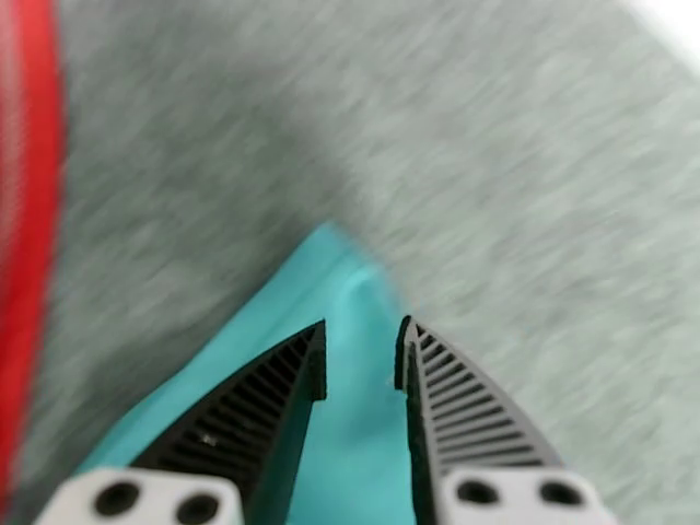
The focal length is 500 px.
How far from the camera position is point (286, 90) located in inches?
6.48

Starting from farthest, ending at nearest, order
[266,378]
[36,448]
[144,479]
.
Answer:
1. [36,448]
2. [266,378]
3. [144,479]

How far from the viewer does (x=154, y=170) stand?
0.157m

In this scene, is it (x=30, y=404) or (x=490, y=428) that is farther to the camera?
(x=30, y=404)

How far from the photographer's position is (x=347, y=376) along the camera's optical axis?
0.161m

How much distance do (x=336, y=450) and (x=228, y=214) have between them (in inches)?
3.28

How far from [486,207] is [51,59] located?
147 mm

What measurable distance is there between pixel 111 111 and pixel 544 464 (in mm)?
150

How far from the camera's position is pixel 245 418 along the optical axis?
9.4 cm

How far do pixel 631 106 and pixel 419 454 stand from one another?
0.168m

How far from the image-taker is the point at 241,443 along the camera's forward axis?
0.289 ft

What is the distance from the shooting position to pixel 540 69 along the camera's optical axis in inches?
7.25

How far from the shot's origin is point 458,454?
0.265 feet

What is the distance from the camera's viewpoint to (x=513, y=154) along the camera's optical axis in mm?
181

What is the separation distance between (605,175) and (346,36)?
0.109 m

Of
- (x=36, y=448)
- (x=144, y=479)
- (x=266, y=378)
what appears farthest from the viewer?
(x=36, y=448)

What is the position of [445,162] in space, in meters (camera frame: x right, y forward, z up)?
(0.037, 0.176, 0.034)

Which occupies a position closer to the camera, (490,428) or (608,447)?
(490,428)

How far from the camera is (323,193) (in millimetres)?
167

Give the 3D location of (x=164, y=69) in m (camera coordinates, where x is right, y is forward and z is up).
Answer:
(-0.055, 0.156, 0.059)

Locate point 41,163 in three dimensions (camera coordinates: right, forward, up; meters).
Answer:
(-0.089, 0.148, 0.028)

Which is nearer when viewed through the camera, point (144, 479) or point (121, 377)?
point (144, 479)

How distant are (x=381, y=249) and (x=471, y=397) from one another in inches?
3.16
